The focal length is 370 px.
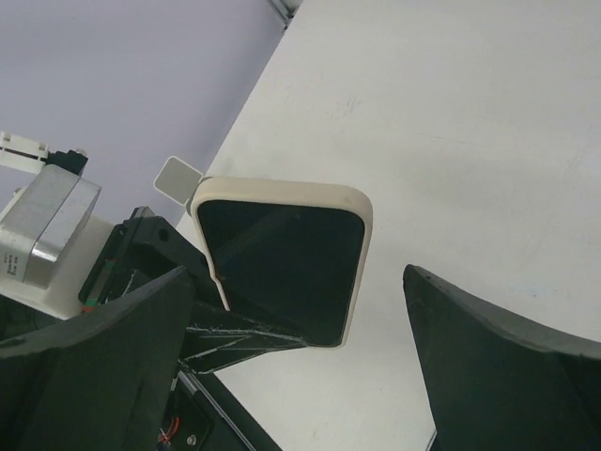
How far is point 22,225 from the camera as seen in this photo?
0.14 m

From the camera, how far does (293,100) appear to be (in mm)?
677

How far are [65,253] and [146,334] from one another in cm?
7.2

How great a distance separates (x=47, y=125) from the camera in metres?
0.61

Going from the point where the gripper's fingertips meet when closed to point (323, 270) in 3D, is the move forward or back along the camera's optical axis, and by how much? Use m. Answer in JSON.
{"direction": "forward", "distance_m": 0.022}

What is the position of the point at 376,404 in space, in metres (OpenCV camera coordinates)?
(0.083, 0.194, 0.406)

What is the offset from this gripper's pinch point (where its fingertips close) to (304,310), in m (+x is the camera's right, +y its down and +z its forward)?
(0.003, 0.027, 0.054)

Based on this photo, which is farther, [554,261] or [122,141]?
[122,141]

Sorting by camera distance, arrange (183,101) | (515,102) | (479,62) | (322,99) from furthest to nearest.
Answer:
(183,101)
(322,99)
(479,62)
(515,102)

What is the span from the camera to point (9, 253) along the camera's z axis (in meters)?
0.14

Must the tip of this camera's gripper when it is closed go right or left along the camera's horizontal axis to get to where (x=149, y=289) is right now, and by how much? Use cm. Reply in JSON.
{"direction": "left", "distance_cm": 4.6}

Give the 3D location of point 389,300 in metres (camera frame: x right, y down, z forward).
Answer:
(0.105, 0.084, 0.440)

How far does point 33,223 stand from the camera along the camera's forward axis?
14.1 centimetres

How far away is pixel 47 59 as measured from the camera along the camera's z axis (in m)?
0.58

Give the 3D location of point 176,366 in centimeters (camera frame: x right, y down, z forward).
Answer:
(-4.5, 4.9, 13.1)

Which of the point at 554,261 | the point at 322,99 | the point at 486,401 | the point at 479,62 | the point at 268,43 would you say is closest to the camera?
the point at 486,401

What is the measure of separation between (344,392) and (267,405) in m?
0.12

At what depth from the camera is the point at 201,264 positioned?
0.750 ft

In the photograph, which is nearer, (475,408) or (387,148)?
(475,408)

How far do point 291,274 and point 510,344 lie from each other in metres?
0.11

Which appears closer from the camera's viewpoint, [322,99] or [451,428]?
[451,428]

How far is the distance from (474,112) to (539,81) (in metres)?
0.07

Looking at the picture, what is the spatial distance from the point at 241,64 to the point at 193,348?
734mm

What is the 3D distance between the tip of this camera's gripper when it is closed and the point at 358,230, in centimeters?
3.0

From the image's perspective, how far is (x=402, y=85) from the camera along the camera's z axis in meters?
0.54

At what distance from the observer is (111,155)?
69.1 cm

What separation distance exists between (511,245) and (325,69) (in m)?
0.44
